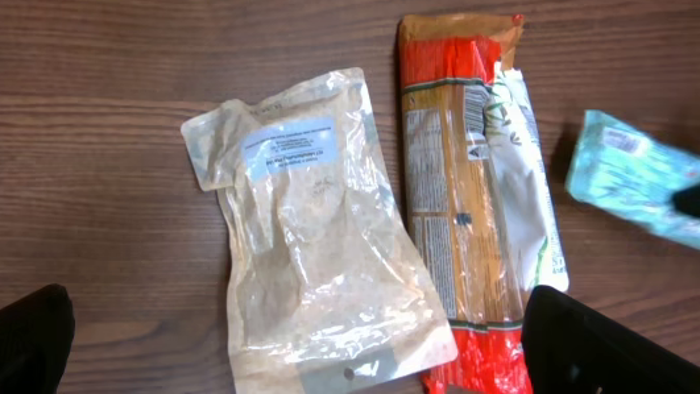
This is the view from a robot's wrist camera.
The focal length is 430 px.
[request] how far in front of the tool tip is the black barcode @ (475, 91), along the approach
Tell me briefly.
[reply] Approx. 23.2 cm.
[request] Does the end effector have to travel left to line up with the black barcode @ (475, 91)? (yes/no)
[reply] No
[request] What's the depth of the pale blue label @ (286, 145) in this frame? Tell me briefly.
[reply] Around 30.8 cm.
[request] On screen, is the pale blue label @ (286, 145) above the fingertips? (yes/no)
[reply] Yes.
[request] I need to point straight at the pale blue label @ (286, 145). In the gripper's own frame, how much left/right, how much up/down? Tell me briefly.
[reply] Move 0.3 cm to the left and 5.6 cm down.
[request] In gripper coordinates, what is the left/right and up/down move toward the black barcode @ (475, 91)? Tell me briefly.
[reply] Shift 13.5 cm to the right and 2.2 cm down.
